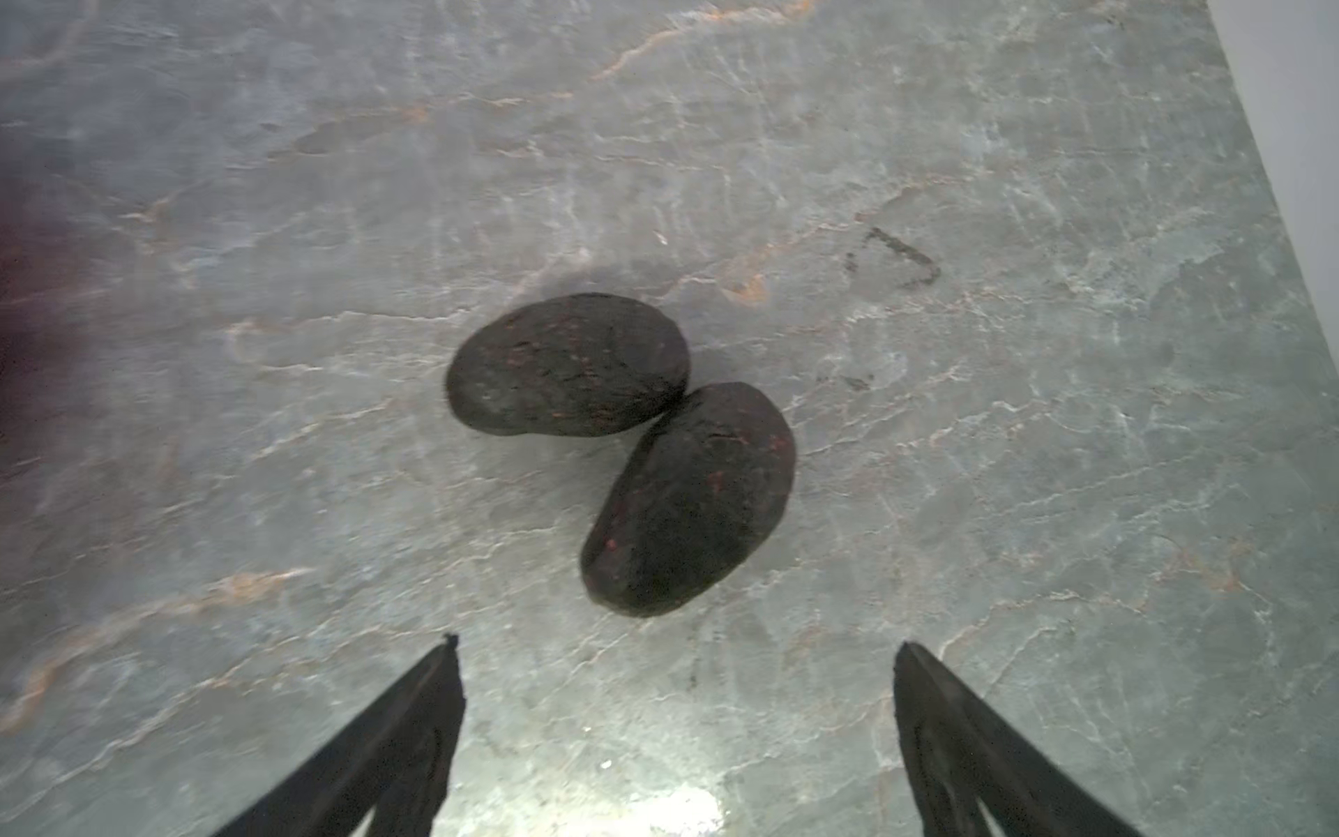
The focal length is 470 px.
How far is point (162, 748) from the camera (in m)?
0.17
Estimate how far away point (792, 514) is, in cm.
20.8
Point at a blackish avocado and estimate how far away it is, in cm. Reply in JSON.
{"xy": [694, 503], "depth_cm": 15.2}
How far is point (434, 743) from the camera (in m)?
0.09
